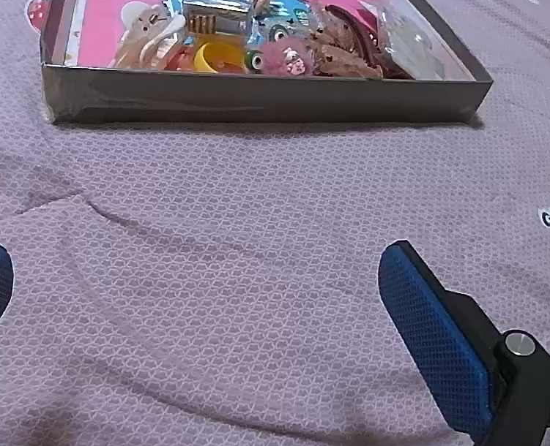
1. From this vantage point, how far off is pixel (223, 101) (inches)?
Around 9.4 inches
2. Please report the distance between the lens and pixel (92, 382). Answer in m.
Around 0.158 metres
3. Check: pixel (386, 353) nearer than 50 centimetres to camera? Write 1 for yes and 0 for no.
1
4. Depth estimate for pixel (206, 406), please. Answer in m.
Around 0.164 metres
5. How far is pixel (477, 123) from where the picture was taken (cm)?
Around 32.2 centimetres
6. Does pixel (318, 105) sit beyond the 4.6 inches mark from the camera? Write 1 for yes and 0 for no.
1
